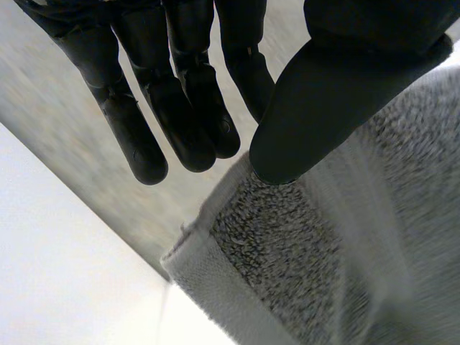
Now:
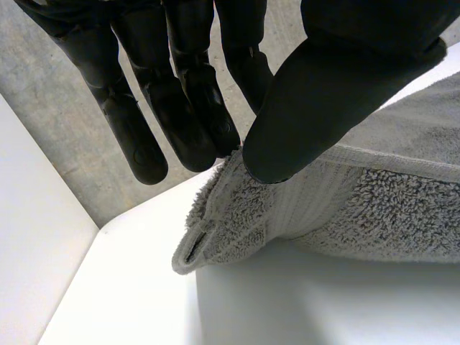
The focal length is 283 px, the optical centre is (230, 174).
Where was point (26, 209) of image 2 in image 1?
[112, 286]
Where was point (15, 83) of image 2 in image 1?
[79, 177]
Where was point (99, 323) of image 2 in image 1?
out of view
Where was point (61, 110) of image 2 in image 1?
[117, 189]
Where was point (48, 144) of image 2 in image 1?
[113, 220]
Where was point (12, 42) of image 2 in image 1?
[71, 146]
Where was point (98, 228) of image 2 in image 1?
[167, 281]
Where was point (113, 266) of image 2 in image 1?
[193, 323]
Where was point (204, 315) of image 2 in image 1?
out of view
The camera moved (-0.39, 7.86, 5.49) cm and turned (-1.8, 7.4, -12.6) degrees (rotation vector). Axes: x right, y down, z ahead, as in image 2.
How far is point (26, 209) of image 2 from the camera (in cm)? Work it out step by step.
Same point in image 1: (112, 286)
Lens distortion: small
With the camera's turn undone = (112, 286) rotated by (1.8, -7.4, 12.6) degrees = (46, 249)
Disparity in y = 249 - 209 = 40 px
Pixels from centre = 249 - 174 = 75 px
Depth = (focal length * move down - pixels from centre * move ahead) / disparity = (283 * 7.86 - 75 * 5.49) / 40 = (2224.38 - 411.75) / 40 = 1812.63 / 40 = 45.3 cm
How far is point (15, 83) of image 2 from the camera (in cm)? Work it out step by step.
Same point in image 1: (79, 177)
Lens distortion: small
With the camera's turn undone = (79, 177) rotated by (1.8, -7.4, 12.6) degrees = (33, 128)
Disparity in y = 128 - 83 = 45 px
Pixels from centre = 128 - 174 = -46 px
Depth = (focal length * move down - pixels from centre * move ahead) / disparity = (283 * 7.86 - (-46) * 5.49) / 45 = (2224.38 - (-252.54)) / 45 = 2476.92 / 45 = 55.0 cm
